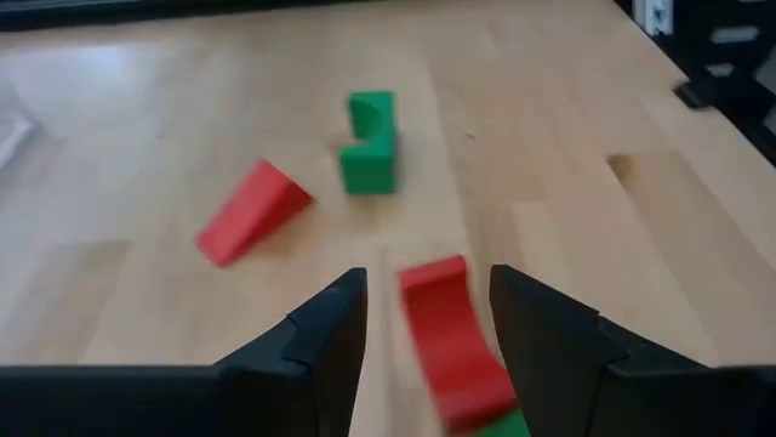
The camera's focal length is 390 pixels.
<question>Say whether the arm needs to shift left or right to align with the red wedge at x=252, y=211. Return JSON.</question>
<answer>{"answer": "left"}</answer>
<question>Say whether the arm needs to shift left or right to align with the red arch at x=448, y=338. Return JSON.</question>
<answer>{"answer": "right"}</answer>
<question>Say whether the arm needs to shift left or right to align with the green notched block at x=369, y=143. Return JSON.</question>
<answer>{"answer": "left"}</answer>
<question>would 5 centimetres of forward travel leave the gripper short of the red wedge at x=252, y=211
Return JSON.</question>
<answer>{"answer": true}</answer>
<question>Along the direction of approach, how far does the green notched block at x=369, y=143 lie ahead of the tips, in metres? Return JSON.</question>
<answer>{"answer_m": 0.12}</answer>
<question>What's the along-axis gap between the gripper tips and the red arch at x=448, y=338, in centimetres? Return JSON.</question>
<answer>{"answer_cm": 4}</answer>
